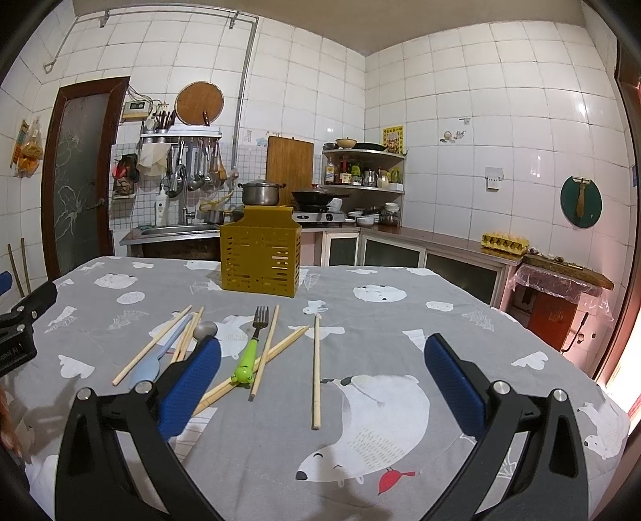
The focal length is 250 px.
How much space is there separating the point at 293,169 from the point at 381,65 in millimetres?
1599

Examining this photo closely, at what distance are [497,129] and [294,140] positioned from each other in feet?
5.39

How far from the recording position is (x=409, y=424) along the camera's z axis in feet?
0.58

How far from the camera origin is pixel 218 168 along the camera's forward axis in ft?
5.12

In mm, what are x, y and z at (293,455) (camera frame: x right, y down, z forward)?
(-21, 149, 148)

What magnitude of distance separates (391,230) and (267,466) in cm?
174.9

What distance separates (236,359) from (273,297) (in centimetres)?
19.9

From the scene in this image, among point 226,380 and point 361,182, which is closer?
point 226,380

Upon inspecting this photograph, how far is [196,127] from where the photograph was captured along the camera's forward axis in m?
1.39

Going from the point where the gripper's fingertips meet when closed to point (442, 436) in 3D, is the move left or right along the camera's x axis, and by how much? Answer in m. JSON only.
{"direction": "right", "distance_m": 0.105}

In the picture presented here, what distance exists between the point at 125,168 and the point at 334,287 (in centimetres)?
158.9

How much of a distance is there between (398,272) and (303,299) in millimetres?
313

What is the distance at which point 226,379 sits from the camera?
0.22 metres

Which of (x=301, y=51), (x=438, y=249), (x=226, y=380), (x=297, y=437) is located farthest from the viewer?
(x=301, y=51)

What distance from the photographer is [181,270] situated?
1.771 ft

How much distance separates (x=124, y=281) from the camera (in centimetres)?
43.4

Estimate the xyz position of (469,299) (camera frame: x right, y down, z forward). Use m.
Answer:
(0.329, 0.080, 0.476)

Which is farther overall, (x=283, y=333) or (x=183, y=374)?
(x=283, y=333)

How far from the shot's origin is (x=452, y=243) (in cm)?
132.0

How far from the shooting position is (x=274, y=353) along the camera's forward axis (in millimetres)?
280

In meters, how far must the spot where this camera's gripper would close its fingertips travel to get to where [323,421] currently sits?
0.12

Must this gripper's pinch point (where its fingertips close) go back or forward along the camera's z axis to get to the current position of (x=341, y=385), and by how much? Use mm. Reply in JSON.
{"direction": "forward", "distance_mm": 107}

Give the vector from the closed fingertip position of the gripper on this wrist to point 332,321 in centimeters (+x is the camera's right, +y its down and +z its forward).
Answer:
(1.7, 5.4, 24.9)

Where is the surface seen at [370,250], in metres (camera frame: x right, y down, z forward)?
(0.351, -0.089, 1.734)

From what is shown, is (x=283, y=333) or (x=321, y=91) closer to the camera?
(x=283, y=333)

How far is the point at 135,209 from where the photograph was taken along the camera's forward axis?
51.73 inches

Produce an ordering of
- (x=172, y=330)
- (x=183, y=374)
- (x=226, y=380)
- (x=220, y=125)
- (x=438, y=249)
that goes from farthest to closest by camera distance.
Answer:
(x=220, y=125)
(x=438, y=249)
(x=172, y=330)
(x=226, y=380)
(x=183, y=374)
